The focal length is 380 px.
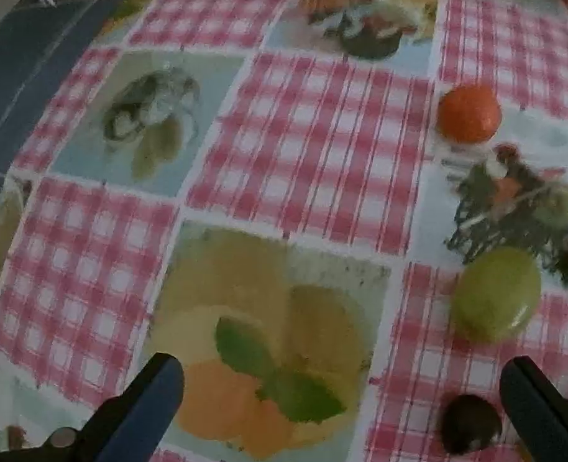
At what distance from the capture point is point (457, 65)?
0.223 metres

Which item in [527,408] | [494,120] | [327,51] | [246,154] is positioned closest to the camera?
[527,408]

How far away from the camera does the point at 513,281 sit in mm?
139

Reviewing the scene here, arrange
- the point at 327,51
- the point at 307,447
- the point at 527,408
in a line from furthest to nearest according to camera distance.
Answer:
the point at 327,51 > the point at 307,447 > the point at 527,408

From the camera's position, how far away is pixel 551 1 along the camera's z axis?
0.820 feet

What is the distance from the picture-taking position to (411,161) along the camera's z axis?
0.660 feet

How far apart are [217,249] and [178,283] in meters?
0.027

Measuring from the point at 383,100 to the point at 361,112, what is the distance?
1.8 cm

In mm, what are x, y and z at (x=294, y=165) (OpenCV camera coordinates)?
(6, -36, 209)

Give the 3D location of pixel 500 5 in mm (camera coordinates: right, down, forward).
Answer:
(176, -197, 246)

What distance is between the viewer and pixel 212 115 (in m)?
0.230

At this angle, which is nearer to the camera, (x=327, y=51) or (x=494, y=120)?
(x=494, y=120)

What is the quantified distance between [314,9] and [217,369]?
0.255 m

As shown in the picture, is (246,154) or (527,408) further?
(246,154)

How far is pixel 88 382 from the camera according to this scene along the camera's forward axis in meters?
0.178

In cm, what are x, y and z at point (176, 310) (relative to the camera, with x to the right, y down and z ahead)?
(-5.5, 4.0, 18.7)

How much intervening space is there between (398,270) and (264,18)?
21.1cm

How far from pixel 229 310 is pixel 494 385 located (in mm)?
135

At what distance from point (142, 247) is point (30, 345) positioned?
0.099 meters

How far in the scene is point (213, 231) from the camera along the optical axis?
0.200 metres

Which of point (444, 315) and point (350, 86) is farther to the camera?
point (350, 86)

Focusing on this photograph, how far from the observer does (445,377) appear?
0.518ft

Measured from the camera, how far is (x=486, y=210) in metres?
0.185
